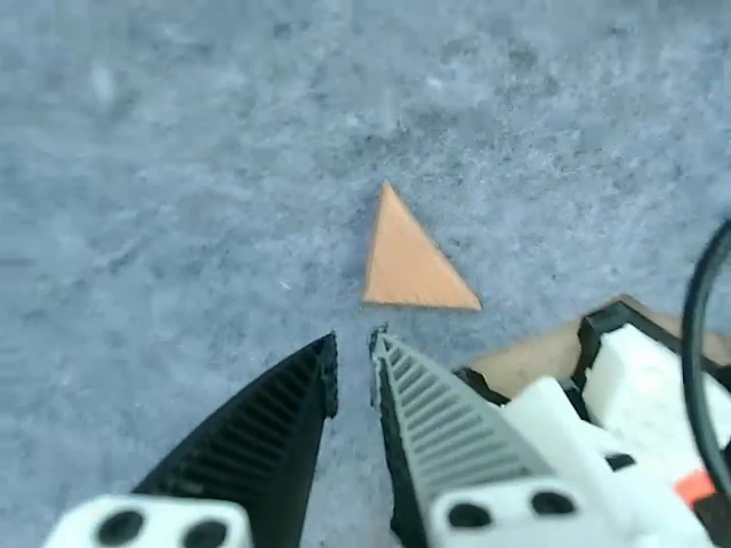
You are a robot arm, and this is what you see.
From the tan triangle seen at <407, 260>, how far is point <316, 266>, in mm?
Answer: 25 millimeters
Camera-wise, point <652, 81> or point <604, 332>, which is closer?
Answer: Point <652, 81>
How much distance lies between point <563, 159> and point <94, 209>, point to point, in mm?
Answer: 120 millimeters
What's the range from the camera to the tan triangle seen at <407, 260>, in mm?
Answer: 144 millimeters
